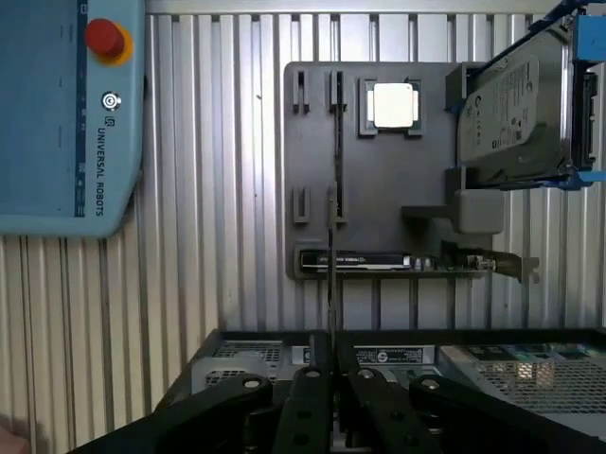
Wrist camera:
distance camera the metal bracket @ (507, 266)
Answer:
28.0 centimeters.
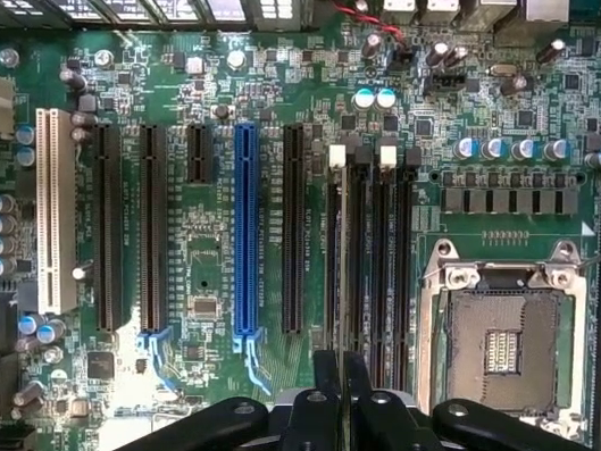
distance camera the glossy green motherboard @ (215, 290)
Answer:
20.2 centimeters.
